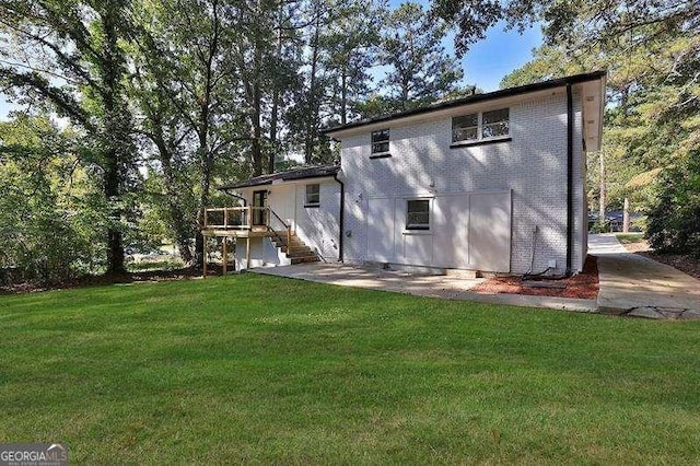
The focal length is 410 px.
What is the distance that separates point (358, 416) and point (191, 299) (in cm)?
702

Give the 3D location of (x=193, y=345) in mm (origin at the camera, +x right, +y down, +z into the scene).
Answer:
(-2010, 1436, 5312)

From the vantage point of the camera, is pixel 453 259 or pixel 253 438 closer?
pixel 253 438

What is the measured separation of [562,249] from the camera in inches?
404

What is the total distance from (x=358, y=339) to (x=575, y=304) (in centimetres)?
436

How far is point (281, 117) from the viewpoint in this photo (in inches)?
1070

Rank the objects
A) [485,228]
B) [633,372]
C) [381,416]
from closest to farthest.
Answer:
1. [381,416]
2. [633,372]
3. [485,228]

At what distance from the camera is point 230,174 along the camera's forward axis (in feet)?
85.3

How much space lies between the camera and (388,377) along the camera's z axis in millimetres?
3883

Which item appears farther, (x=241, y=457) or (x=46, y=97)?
(x=46, y=97)

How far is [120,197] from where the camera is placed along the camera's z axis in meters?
19.2

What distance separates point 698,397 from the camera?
132 inches

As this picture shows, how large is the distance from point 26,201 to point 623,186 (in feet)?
104

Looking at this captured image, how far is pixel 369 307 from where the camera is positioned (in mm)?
7652

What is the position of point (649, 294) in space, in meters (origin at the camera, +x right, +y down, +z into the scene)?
(5.62, 1.16, 7.80)

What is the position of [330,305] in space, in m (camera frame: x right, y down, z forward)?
(-0.37, 1.40, 7.98)

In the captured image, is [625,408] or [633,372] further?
[633,372]

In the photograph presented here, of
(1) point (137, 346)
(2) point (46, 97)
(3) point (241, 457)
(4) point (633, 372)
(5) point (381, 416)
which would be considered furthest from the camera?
(2) point (46, 97)

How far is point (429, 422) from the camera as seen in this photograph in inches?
115

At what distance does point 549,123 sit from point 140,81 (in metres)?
18.6

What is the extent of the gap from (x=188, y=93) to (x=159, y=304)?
649 inches

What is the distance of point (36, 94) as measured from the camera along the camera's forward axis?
19078 mm

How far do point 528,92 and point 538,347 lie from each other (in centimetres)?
766
